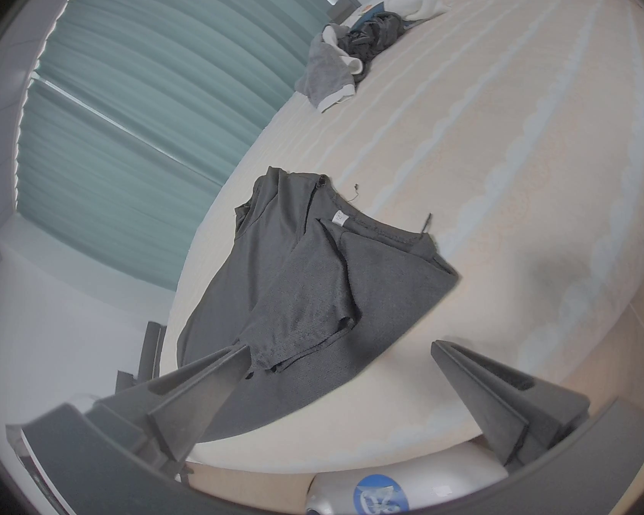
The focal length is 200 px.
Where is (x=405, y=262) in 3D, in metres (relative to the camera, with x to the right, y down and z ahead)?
(0.054, 0.003, 0.121)

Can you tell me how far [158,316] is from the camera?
1.93 m

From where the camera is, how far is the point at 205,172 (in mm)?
1460

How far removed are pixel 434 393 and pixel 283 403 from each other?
122 mm

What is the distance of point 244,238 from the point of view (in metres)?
0.35

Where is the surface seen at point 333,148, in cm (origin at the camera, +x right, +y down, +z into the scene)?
(1.6, -16.2, 27.2)

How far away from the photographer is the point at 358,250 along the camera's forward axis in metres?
0.15

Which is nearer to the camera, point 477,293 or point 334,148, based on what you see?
point 477,293

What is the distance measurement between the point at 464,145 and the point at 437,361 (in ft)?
0.51

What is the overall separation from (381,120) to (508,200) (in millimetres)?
192

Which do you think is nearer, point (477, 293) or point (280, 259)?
point (477, 293)

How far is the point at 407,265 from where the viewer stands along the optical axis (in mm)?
120

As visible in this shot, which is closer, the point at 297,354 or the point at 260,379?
the point at 297,354

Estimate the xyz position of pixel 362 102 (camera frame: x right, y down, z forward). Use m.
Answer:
(0.065, -0.258, 0.272)

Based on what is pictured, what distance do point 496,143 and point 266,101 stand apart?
1.66 metres

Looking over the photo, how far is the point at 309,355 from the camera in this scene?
0.479ft

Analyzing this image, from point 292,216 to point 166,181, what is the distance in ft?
6.04

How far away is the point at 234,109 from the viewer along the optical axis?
119.5cm

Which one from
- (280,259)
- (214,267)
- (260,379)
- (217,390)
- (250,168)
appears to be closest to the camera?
(217,390)

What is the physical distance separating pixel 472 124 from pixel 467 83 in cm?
7.7

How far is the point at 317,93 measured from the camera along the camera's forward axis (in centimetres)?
36.4

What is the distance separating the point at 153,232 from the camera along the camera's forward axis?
5.435 feet

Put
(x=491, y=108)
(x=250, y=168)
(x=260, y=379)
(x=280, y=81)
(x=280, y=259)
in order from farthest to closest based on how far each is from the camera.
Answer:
(x=280, y=81), (x=250, y=168), (x=280, y=259), (x=260, y=379), (x=491, y=108)
